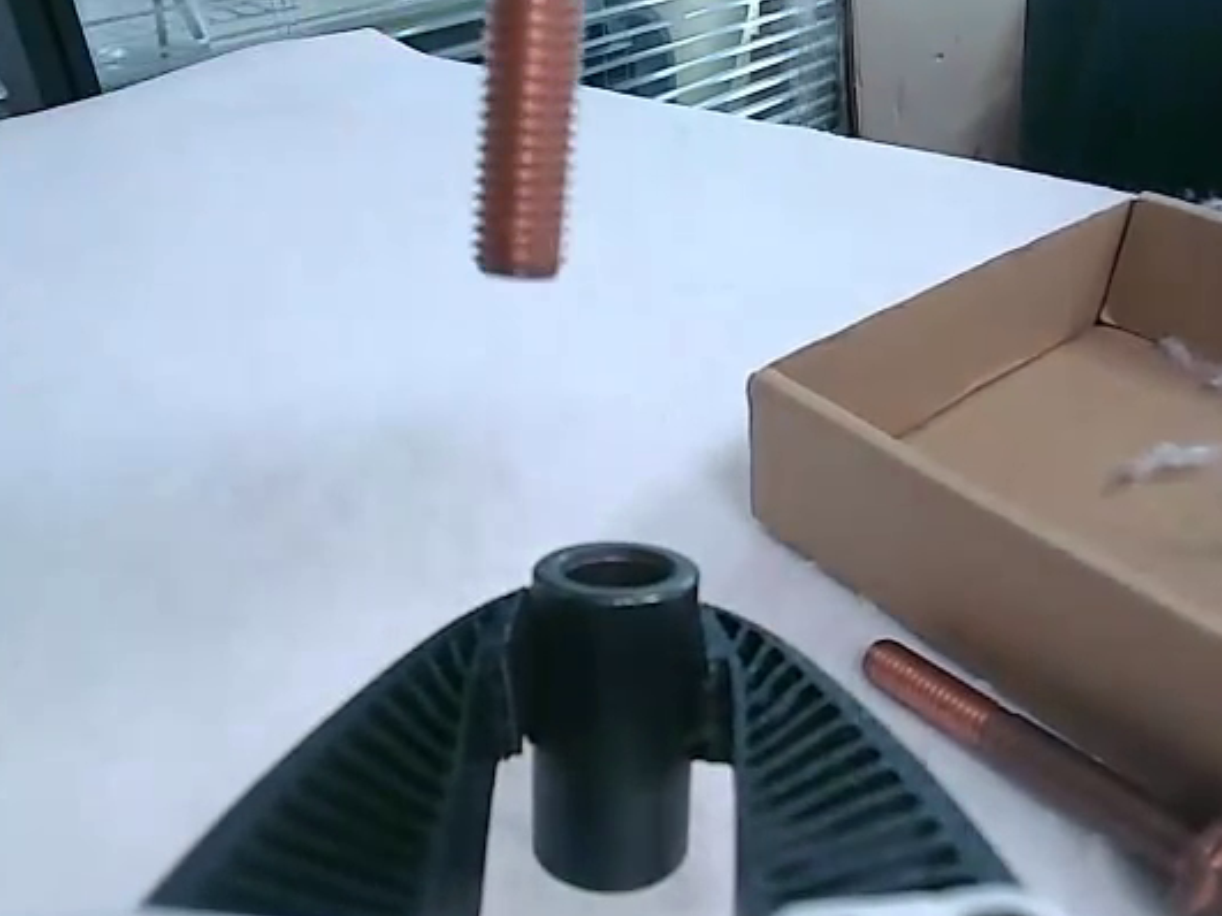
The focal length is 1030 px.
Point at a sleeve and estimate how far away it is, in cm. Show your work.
Location: (613, 721)
Endpoints: (608, 544), (608, 891)
Size in the image = 891 - 544 = 347 px
True size ≈ 4.3 cm
Distance = focal length × true size / size in the image = 1030 × 4.3 / 347 = 12.8 cm
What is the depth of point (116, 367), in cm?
36.7
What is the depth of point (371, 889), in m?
0.084
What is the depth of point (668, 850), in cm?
13.1
